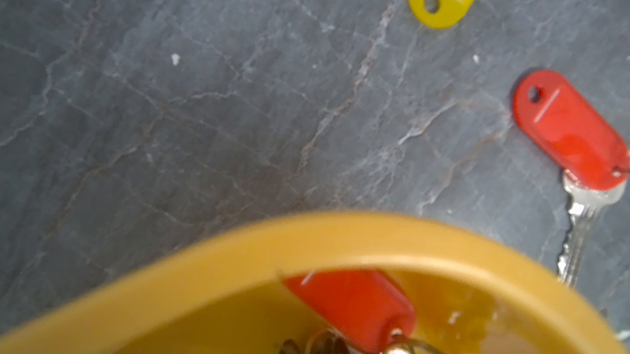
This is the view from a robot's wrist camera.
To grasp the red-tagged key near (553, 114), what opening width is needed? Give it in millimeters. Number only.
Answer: 23
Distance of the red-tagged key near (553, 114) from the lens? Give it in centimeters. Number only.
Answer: 11.0
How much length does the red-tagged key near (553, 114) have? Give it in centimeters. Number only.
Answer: 5.0
